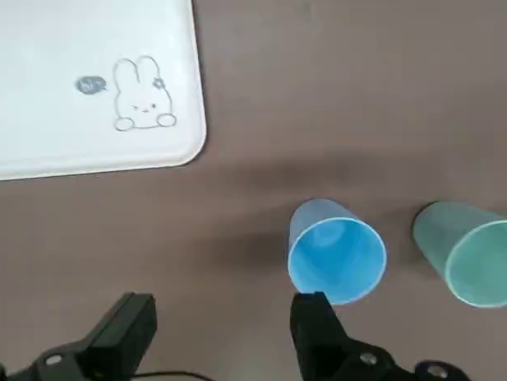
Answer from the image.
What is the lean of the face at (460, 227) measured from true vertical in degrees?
around 9 degrees
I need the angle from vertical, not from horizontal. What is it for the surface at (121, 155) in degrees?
around 84 degrees
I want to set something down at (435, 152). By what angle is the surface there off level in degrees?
around 0 degrees
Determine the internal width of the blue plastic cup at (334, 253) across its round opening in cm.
around 7 cm
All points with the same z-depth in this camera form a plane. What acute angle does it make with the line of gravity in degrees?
around 75 degrees
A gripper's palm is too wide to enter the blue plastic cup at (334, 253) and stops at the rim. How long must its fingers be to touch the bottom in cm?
around 8 cm
